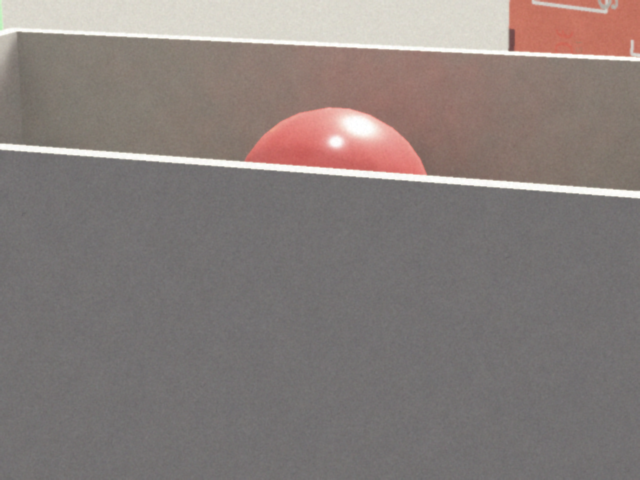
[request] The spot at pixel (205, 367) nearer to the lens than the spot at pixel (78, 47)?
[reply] yes
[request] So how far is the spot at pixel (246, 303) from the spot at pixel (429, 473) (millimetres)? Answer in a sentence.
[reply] Between the spot at pixel (246, 303) and the spot at pixel (429, 473), the distance is 64 millimetres.
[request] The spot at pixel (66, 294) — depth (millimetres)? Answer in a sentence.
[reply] Along the camera's viewing axis, the spot at pixel (66, 294) is 440 millimetres out.
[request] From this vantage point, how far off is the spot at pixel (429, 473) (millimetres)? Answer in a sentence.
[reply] The distance between the camera and the spot at pixel (429, 473) comes out to 416 millimetres.
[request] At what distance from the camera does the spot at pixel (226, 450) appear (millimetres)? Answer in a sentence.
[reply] The spot at pixel (226, 450) is at a depth of 435 millimetres.
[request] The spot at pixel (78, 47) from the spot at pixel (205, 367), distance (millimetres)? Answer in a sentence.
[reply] Measured point to point, the spot at pixel (78, 47) and the spot at pixel (205, 367) are 245 millimetres apart.
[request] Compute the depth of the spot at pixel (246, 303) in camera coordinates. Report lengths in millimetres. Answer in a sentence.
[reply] The spot at pixel (246, 303) lies at roughly 422 millimetres from the camera.
